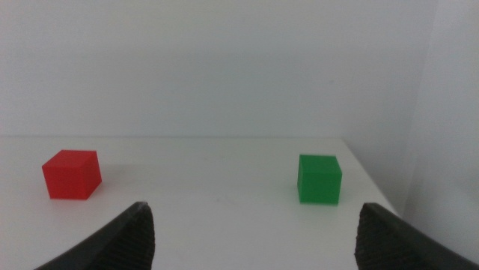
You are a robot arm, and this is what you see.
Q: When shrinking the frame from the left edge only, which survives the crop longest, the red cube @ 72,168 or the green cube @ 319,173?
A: the green cube
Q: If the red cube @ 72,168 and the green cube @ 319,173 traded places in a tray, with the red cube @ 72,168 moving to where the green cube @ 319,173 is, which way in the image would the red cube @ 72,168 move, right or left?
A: right
